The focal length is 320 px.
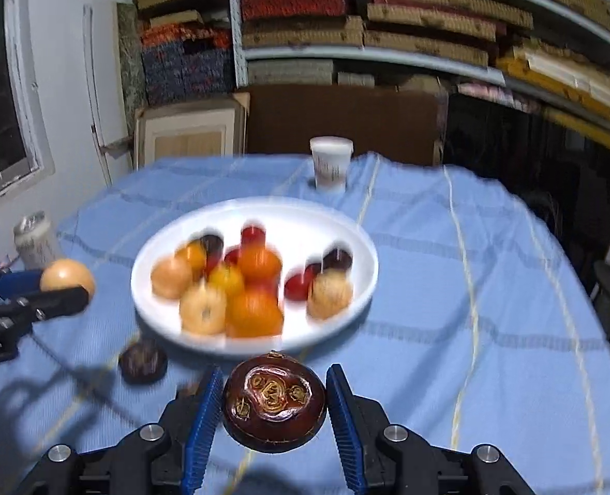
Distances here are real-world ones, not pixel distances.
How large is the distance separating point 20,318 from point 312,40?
1.408m

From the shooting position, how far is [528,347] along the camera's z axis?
0.252m

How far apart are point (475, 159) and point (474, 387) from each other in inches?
46.09

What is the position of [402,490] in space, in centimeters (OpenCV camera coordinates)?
(2.2, 4.9, 4.9)

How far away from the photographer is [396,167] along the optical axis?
66.8 centimetres

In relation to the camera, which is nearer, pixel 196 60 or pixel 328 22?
pixel 328 22

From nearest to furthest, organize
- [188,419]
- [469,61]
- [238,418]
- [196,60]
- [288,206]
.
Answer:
[188,419] < [238,418] < [288,206] < [469,61] < [196,60]

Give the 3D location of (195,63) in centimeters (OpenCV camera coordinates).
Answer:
(-52.3, -97.1, 137.3)

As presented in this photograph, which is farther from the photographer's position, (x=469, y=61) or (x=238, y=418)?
(x=469, y=61)

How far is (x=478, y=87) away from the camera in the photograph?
111.0 centimetres

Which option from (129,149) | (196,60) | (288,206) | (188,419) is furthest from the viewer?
(129,149)

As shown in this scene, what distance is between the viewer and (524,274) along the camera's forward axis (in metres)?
0.345

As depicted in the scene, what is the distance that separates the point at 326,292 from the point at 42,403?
0.923ft

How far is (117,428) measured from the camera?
0.185 m

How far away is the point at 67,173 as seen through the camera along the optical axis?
116.8 centimetres

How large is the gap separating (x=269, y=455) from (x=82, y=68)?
5.573 ft

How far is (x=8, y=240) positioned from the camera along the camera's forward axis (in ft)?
2.976

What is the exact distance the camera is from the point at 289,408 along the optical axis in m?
0.103

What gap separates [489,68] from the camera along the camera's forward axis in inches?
40.50

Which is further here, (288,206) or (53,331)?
(288,206)

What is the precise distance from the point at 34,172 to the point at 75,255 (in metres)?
1.135

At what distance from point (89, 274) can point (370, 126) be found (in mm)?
1289

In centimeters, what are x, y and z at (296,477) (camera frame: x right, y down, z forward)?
(-0.2, 14.8, 16.8)
